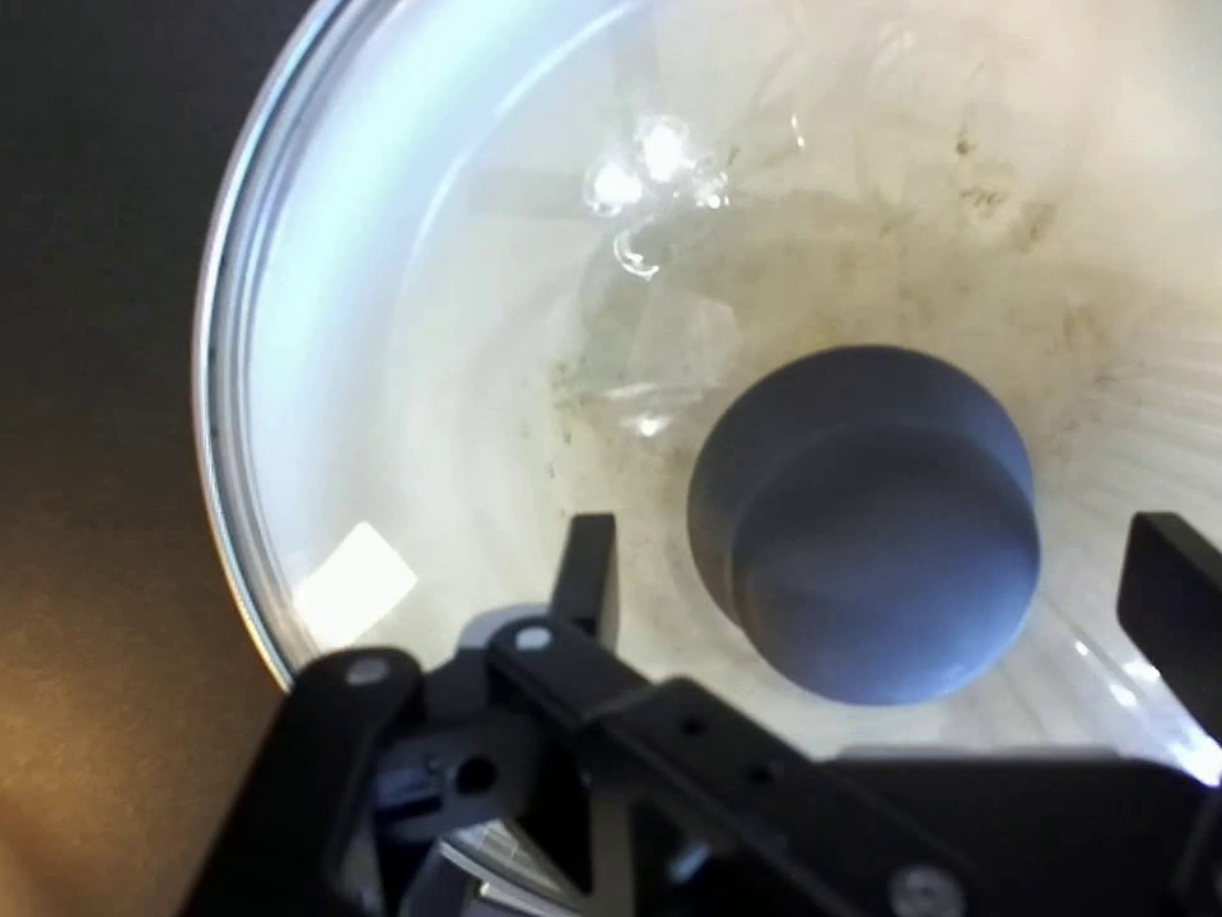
- est. distance the knob at (x=880, y=534) to the lid at (x=847, y=255) (mm): 125
- the knob real width (mm): 61
- the knob observed depth (mm): 155
